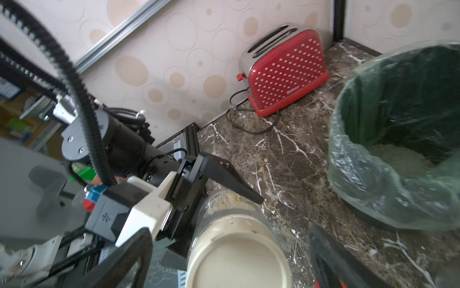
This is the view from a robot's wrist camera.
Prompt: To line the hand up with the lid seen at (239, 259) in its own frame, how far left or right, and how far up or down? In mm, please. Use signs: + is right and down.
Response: [7, 36]

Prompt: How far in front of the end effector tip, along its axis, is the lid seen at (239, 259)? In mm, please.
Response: 8

